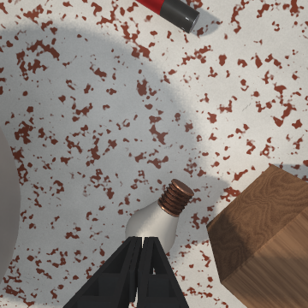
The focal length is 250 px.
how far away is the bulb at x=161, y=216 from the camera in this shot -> I'd say 12.0 centimeters.
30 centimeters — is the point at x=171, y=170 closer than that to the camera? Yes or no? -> Yes
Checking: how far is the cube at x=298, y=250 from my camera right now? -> It's about 8.6 centimeters away.
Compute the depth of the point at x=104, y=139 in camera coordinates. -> It's 13.9 centimeters away.
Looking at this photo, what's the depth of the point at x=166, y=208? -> Roughly 12.2 centimeters from the viewpoint.
